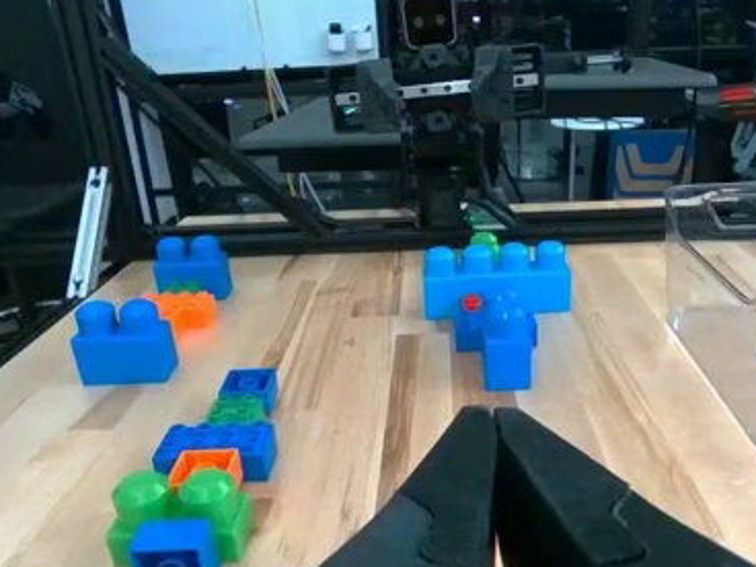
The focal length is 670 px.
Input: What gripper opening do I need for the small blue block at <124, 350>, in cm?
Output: 7.0 centimeters
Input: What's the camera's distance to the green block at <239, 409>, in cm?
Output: 41.9 centimeters
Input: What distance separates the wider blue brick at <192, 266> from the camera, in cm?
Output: 63.3 centimeters
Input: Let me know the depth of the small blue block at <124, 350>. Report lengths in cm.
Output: 48.2 centimeters
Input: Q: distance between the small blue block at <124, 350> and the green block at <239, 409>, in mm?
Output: 125 millimeters
